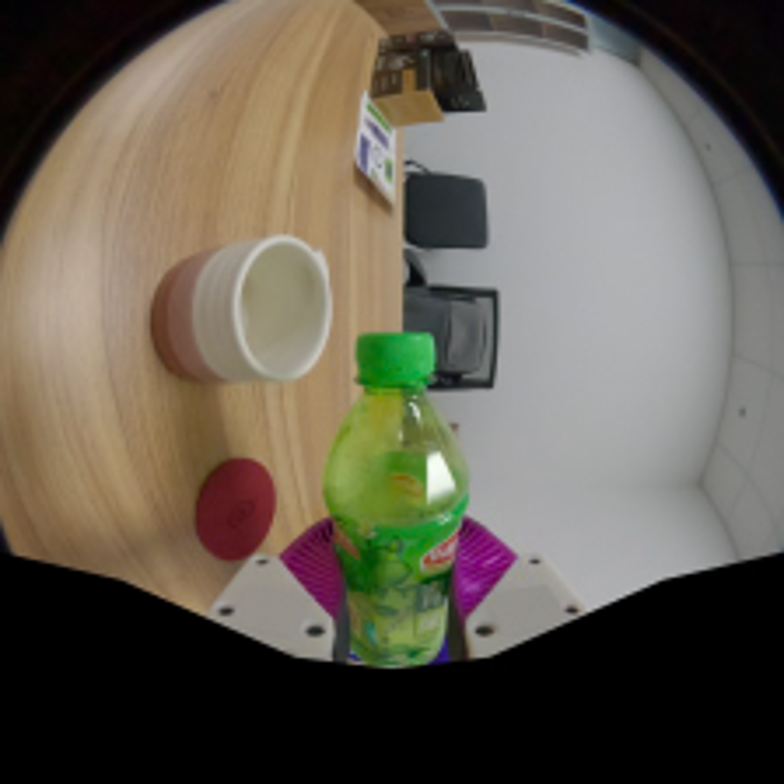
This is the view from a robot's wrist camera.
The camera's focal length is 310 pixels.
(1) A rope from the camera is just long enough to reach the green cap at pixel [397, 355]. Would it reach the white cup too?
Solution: No.
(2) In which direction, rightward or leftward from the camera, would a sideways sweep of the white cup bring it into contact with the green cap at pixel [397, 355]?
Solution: Rightward.
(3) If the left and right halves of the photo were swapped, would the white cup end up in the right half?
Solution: Yes.
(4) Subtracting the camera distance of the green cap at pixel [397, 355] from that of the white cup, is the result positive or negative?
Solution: Positive.
